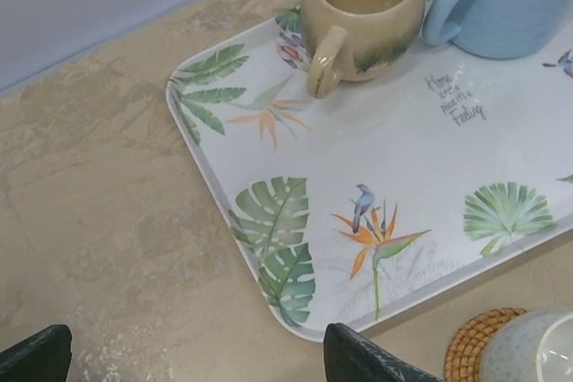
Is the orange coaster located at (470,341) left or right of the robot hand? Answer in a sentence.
Aligning the TCP with the orange coaster located at (470,341) requires a shift to the right.
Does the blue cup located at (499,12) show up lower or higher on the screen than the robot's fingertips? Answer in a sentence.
In the image, the blue cup located at (499,12) appears higher than the robot's fingertips.
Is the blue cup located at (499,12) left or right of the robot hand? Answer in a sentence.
Aligning the TCP with the blue cup located at (499,12) requires a shift to the right.
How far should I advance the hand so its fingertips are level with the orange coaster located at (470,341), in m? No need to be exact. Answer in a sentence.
The remaining forward travel before the fingers are even with the orange coaster located at (470,341) is 0.11 m.
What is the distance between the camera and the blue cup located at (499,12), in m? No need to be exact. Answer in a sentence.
Judging by eye, the blue cup located at (499,12) is 0.38 m from the camera.
